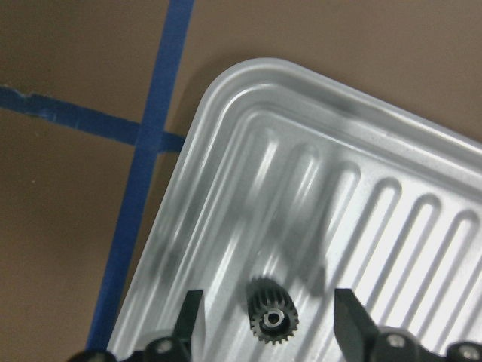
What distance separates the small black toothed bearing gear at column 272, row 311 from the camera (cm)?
15.2cm
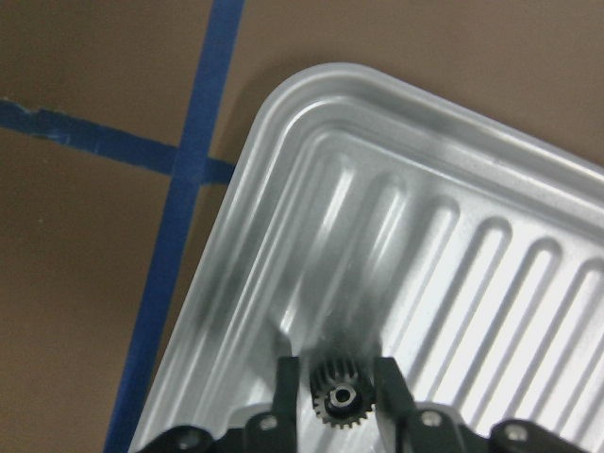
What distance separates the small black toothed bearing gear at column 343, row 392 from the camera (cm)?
15.2cm
